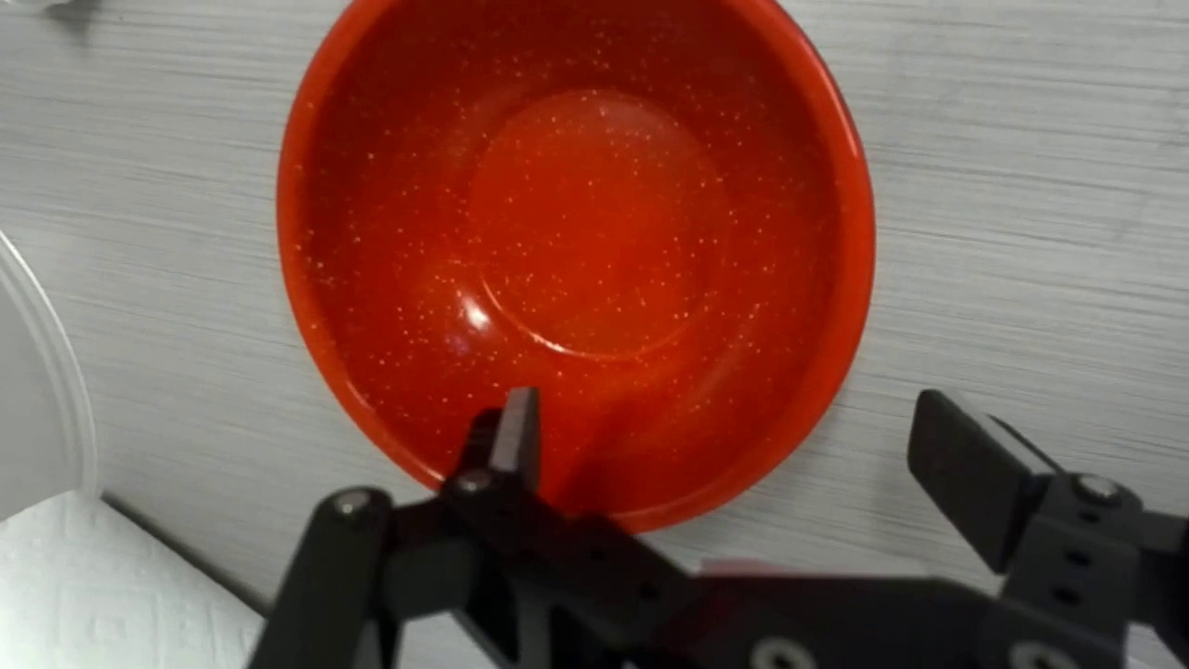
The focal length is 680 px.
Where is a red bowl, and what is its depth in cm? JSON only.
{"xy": [576, 216], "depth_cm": 22.8}
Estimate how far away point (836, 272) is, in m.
0.160
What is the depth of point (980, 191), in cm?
20.0
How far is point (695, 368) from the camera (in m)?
0.220
